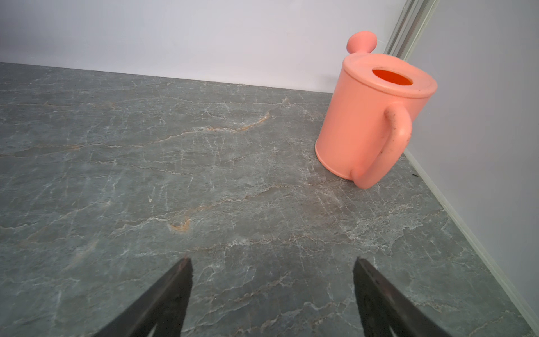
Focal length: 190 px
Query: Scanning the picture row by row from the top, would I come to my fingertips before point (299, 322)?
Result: Yes.
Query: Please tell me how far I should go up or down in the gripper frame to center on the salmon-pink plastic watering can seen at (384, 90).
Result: Up: 0.066 m.
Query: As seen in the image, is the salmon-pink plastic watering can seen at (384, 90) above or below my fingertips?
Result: Above.
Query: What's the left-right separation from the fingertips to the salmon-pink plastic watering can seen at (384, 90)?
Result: Right: 0.104 m.
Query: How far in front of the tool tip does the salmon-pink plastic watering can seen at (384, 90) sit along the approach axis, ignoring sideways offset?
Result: 0.122 m.
